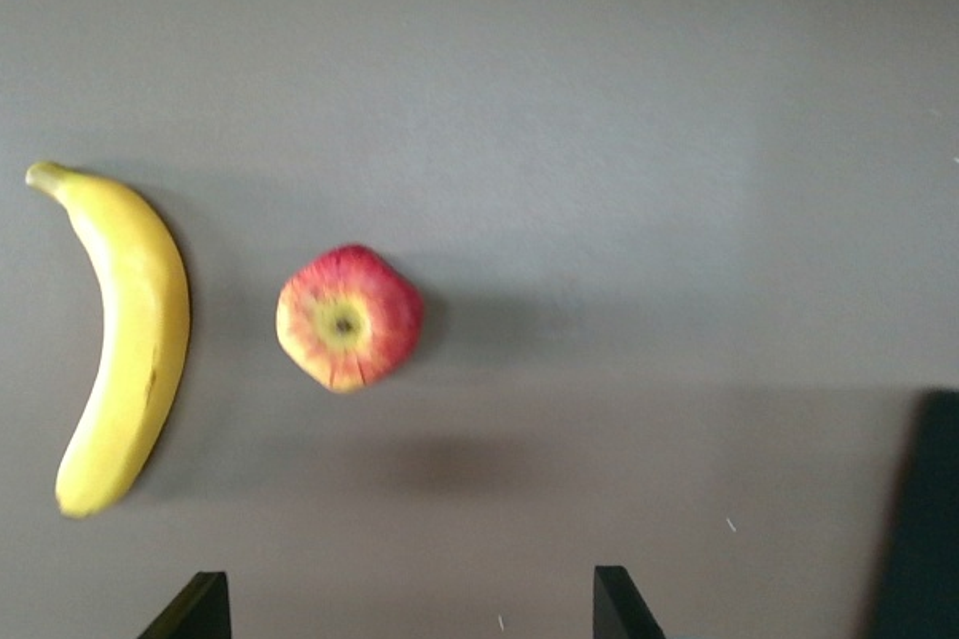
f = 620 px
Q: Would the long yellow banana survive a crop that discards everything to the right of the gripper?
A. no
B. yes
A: B. yes
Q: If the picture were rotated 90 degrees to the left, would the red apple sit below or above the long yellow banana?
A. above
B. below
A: A. above
